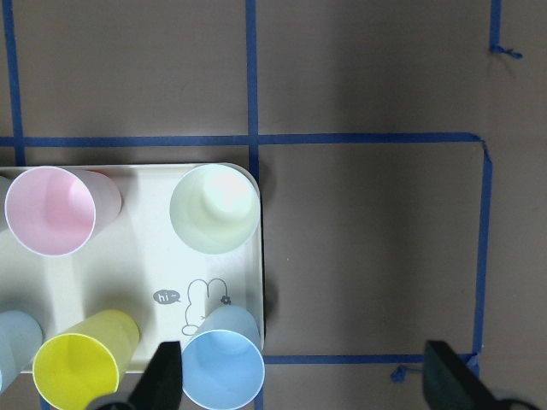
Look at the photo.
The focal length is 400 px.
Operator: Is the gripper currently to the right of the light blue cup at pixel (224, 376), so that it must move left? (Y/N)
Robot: Y.
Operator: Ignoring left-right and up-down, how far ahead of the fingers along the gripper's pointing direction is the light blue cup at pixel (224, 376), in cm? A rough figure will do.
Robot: Approximately 21 cm.
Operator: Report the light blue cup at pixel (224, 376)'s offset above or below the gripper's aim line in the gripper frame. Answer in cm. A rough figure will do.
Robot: Down: 13 cm.
